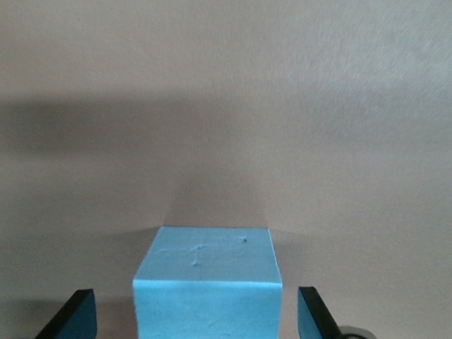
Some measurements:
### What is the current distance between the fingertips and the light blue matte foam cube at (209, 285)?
0.029 metres

